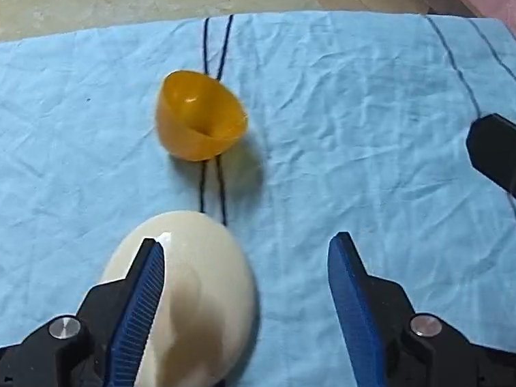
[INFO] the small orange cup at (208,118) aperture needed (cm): 4.3
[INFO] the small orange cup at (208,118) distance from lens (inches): 7.8
